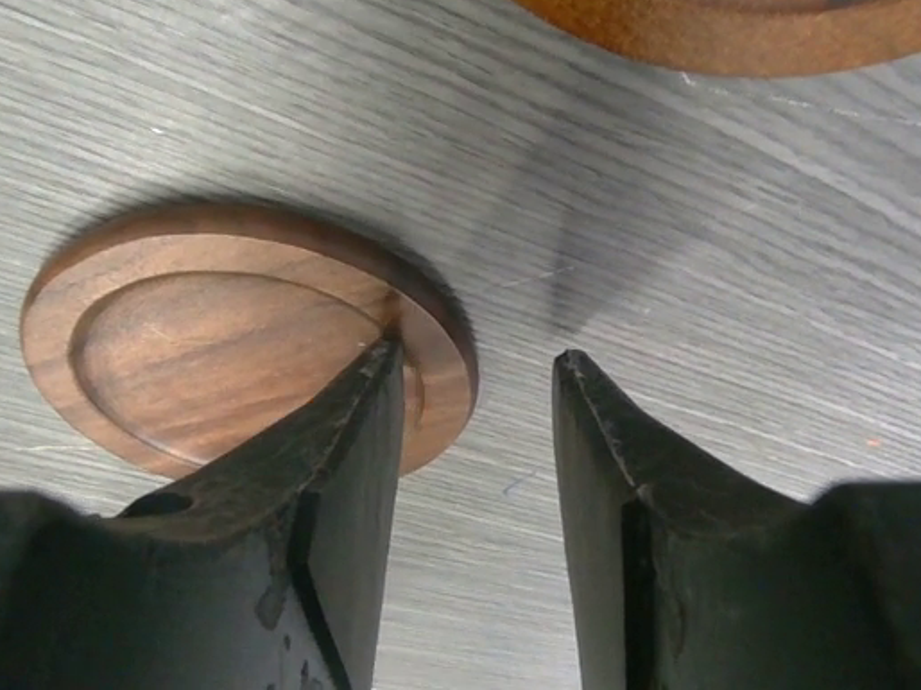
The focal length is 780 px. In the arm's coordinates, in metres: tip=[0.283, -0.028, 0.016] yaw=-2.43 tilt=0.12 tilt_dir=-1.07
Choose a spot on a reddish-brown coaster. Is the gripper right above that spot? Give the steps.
Reddish-brown coaster: at (206, 305)
Where the gripper would land: (474, 345)
Offset right in the picture ≈ -0.049 m
Offset up in the picture ≈ 0.013 m
Picture right, in the arm's axes = (cos(yaw), sin(yaw)) = (cos(-2.43), sin(-2.43)) = (-0.757, -0.653)
Picture up, in the arm's axes = (-sin(yaw), cos(yaw)) = (0.653, -0.757)
Move = offset right × picture right + offset up × picture up = -0.049 × (-0.757, -0.653) + 0.013 × (0.653, -0.757) = (0.046, 0.022) m
Target = tip + move = (0.283, -0.028) + (0.046, 0.022) = (0.329, -0.006) m
Distance to move = √(0.046² + 0.022²) = 0.051 m
Lined up (within 0.02 m)? 0.051 ≥ 0.02, so no
